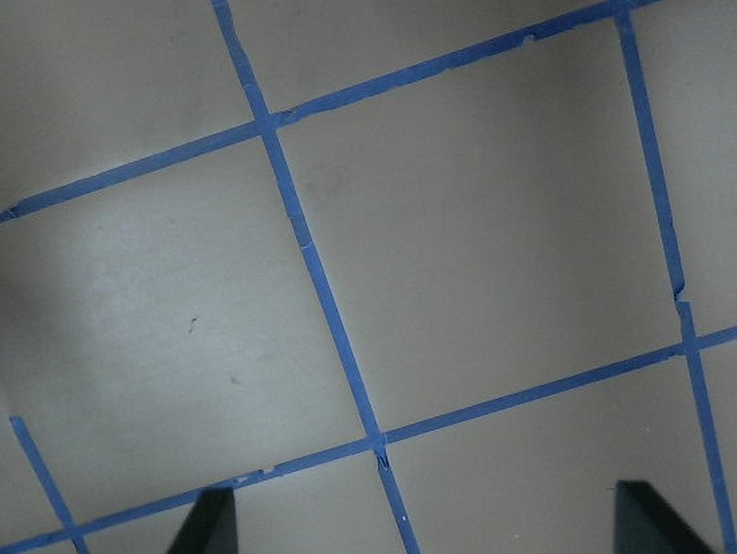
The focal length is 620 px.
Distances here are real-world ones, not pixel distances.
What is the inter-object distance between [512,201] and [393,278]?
95 mm

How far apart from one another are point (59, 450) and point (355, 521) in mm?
227

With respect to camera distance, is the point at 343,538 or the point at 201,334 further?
the point at 343,538

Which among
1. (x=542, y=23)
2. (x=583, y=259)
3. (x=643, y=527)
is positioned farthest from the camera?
(x=583, y=259)

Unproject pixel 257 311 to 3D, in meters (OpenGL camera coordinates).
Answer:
(-0.077, -0.024, -0.436)

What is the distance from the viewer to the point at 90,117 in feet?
1.321

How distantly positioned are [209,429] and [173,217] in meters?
0.157

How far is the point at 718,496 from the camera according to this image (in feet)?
1.557

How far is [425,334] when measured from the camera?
441mm

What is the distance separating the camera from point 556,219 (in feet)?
1.377

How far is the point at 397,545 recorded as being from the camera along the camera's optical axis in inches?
19.09

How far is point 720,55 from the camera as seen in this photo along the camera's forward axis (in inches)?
15.48

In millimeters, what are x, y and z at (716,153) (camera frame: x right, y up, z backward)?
(230, 82, -409)

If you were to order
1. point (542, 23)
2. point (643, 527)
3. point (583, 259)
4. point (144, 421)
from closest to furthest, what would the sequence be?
point (643, 527)
point (542, 23)
point (583, 259)
point (144, 421)

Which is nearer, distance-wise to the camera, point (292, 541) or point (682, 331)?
point (682, 331)

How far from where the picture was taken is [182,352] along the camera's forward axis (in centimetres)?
44.3

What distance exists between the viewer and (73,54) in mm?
393

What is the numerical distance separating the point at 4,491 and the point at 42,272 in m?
0.178

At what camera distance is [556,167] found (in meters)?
0.411

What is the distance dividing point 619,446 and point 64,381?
0.408m

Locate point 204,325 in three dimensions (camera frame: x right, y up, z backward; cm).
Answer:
(-11.5, -3.4, -43.8)

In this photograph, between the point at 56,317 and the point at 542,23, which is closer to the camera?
the point at 542,23

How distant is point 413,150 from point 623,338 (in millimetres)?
201
